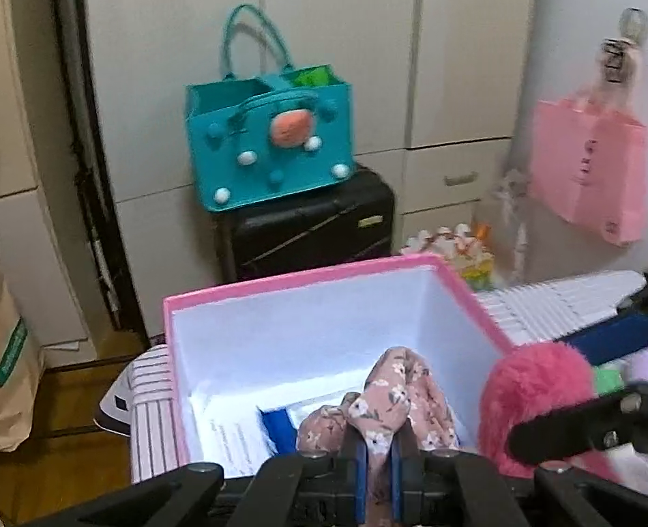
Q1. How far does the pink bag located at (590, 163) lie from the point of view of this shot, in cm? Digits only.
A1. 100.1

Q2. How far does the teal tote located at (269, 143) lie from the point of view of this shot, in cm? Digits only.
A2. 88.8

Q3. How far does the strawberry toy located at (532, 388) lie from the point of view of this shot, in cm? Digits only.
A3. 16.3

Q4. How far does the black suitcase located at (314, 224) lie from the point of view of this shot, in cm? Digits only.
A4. 96.9

